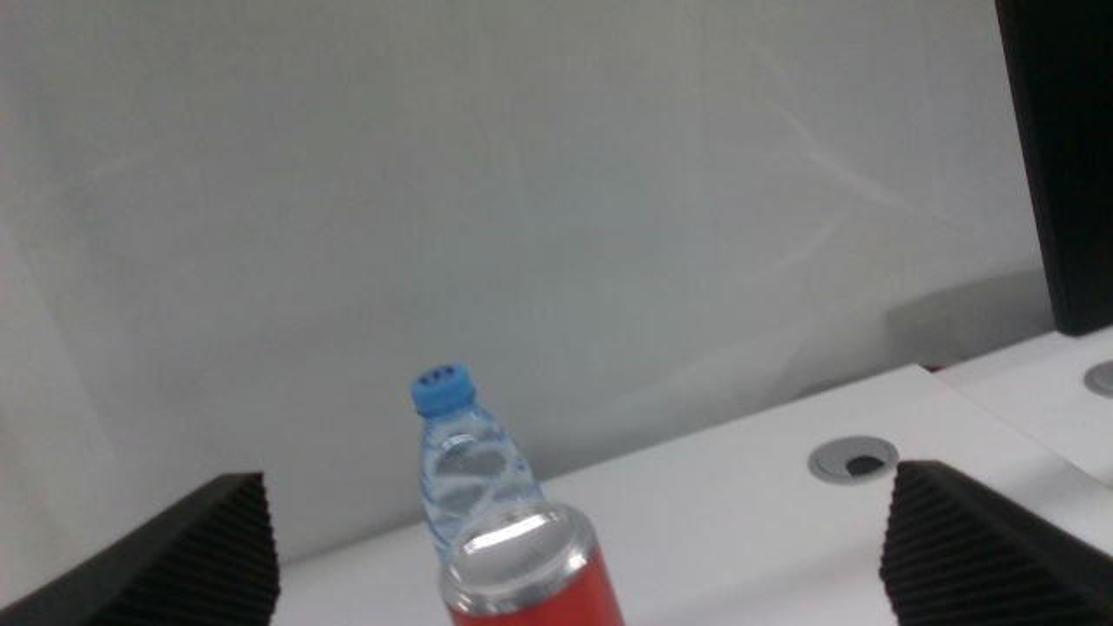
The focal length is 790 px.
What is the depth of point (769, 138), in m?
0.598
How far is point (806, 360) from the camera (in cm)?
65.2
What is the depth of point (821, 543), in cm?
45.2
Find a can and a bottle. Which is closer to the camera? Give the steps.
Can: at (531, 590), depth ≈ 24.2 cm
Bottle: at (477, 477), depth ≈ 41.1 cm
Depths: 24.2 < 41.1
Closer to the camera: can
